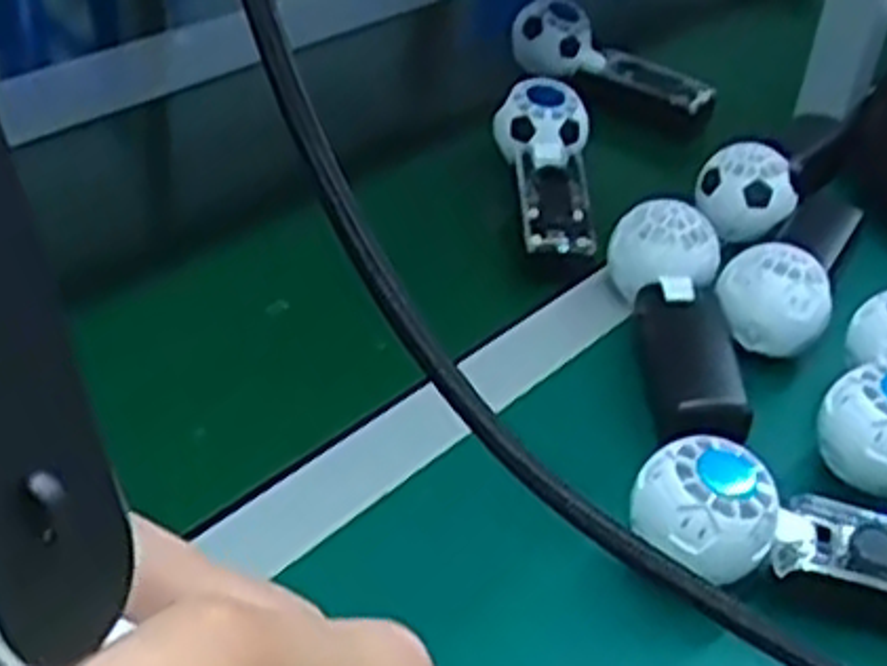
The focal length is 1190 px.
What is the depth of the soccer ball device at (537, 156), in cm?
79.0
